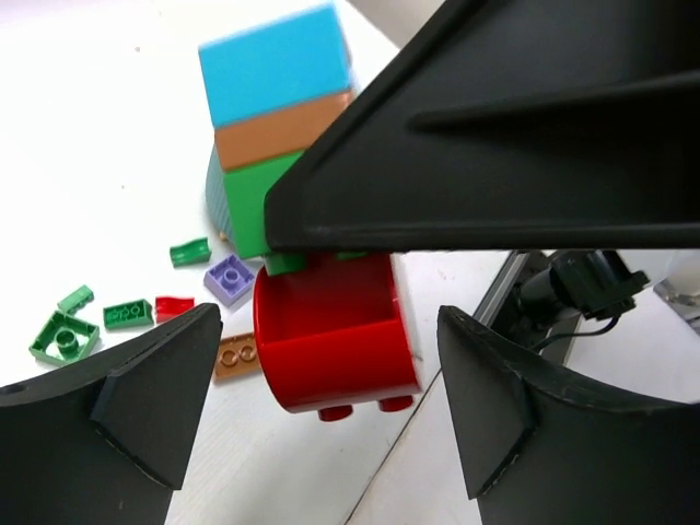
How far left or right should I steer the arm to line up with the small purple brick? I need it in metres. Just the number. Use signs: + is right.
-0.095

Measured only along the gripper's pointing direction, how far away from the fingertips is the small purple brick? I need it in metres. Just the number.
0.153

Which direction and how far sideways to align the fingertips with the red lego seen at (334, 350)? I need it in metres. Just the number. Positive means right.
+0.004

